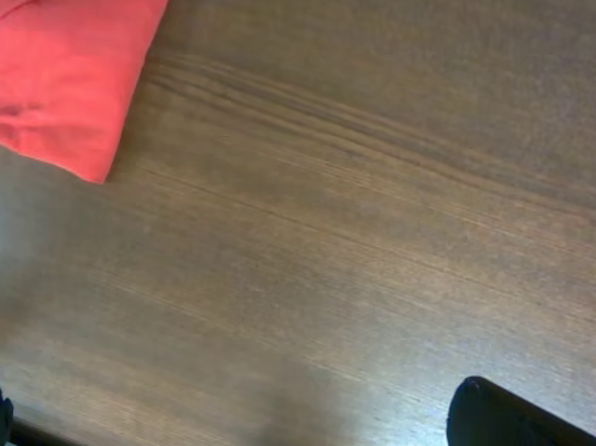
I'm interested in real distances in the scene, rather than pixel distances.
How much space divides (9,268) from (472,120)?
415 millimetres

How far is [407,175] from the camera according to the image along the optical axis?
40.8 centimetres

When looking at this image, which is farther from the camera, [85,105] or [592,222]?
[592,222]

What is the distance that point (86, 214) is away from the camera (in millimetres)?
399

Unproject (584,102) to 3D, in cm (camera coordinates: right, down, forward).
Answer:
(22.3, -9.5, 41.4)

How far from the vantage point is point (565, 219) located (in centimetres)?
41.1

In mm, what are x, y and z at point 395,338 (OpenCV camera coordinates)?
(77, 94, 405)

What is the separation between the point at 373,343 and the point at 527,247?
14.3 cm

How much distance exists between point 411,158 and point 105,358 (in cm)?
30.9

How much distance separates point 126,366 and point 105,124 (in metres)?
0.206

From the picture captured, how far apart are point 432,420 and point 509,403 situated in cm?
35.2

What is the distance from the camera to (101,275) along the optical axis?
1.307ft

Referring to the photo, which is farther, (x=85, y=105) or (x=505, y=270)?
(x=505, y=270)

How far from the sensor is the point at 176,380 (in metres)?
0.398

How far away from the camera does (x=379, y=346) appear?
15.91 inches

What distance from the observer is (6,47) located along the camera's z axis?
34.9cm

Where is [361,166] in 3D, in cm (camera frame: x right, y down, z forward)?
(5.0, -4.7, 40.7)

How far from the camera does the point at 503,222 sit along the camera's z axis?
41.0cm

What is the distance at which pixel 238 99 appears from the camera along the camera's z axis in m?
0.406

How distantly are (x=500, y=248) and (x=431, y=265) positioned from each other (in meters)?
0.055
